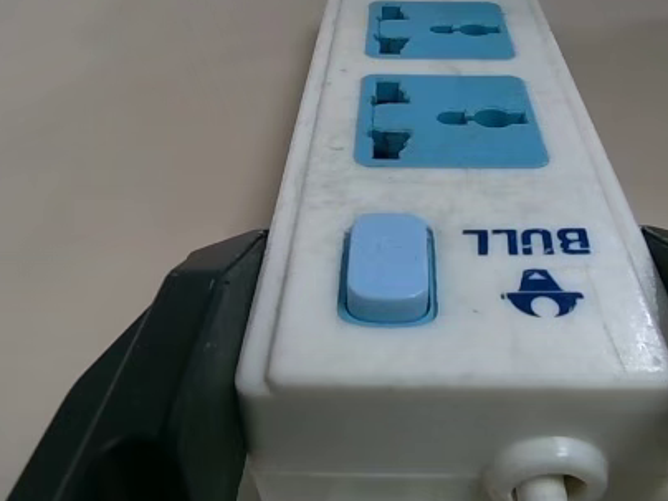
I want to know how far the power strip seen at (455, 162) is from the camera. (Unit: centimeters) 11
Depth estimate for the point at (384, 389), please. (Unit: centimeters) 8
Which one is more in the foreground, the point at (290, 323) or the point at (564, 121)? point at (290, 323)
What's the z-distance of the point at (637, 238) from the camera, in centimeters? 9
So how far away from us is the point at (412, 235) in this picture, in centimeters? 9
